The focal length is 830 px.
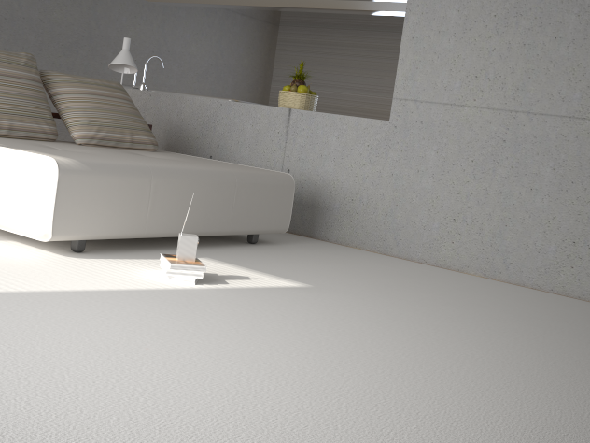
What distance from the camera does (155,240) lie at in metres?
5.41

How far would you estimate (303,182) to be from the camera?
6.72 m

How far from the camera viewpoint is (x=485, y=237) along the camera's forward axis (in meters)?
5.82

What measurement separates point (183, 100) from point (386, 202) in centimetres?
230

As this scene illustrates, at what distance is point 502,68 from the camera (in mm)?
5732

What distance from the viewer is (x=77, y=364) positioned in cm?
266

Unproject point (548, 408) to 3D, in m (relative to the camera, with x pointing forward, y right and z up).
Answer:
(2.89, 0.89, -0.65)

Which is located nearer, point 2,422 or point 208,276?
point 2,422

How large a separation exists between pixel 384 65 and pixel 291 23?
1699 mm

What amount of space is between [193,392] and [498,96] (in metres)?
3.90

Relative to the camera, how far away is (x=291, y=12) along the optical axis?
11.8m

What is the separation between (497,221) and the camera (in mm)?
5769

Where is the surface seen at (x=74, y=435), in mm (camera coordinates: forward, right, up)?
(2112, -554, -535)

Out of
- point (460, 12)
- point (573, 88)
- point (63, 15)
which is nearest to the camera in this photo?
point (573, 88)

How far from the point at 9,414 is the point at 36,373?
0.35 m

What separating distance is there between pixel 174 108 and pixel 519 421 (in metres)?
5.44

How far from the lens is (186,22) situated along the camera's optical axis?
409 inches

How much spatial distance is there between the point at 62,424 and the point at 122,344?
0.80m

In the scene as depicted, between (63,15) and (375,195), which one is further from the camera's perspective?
(63,15)

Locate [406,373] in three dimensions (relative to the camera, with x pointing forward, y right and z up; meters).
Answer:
(3.09, 0.42, -0.56)

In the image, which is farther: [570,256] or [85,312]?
[570,256]

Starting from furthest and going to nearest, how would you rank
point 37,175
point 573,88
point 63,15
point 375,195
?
point 63,15 > point 375,195 > point 573,88 > point 37,175

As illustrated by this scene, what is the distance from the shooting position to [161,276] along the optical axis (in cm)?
416
